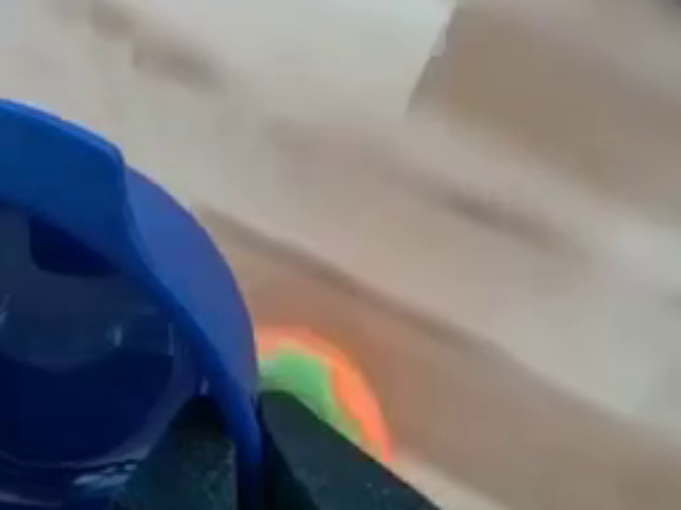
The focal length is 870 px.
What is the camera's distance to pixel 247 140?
27.7 cm

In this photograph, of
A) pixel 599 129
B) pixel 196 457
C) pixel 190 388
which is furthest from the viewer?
pixel 599 129

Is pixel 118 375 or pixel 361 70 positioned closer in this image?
pixel 118 375

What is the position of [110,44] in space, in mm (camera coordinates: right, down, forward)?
(-75, -69, 277)

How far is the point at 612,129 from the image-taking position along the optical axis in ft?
0.873

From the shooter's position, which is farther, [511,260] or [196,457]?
[511,260]

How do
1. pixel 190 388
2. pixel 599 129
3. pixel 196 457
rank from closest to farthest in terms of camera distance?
pixel 196 457 → pixel 190 388 → pixel 599 129

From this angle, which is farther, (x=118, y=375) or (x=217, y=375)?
(x=118, y=375)

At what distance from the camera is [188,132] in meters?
0.278

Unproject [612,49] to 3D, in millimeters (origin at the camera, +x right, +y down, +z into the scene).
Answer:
(73, -57, 263)

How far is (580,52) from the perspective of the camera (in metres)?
0.263

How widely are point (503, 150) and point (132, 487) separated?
0.212 meters

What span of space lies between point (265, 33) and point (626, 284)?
0.130m

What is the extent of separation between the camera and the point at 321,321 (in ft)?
0.929

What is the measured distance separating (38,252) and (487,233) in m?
0.170

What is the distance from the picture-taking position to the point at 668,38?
0.856 ft

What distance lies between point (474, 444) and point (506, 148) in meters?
0.092

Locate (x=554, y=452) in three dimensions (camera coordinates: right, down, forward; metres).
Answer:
(0.063, 0.061, 0.282)

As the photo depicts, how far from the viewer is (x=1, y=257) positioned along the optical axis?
128 mm

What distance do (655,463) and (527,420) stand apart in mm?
38

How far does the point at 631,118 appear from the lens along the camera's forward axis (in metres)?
0.265

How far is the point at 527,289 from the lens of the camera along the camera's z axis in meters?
0.275

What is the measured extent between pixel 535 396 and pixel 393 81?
105mm
